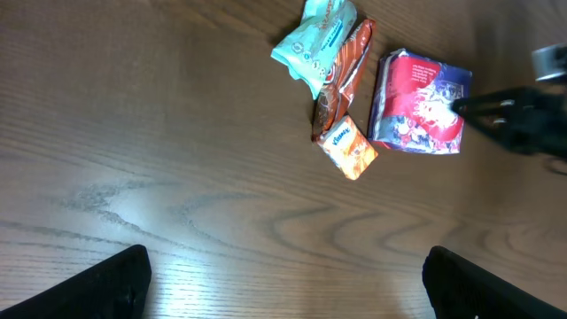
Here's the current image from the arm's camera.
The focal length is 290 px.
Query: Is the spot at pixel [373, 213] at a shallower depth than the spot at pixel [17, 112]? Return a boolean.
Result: False
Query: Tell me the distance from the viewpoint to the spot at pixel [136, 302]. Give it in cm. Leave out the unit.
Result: 8.8
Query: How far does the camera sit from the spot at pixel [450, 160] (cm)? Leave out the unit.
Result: 48.6
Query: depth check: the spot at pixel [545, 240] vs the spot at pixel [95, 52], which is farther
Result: spot at pixel [545, 240]
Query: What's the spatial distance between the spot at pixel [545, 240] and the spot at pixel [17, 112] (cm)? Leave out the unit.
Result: 91.8
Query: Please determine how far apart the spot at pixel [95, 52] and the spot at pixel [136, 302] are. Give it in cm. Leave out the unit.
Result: 29.4
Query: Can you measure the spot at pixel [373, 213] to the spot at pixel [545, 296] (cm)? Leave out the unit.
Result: 54.2
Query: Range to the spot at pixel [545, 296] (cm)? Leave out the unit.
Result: 64.3
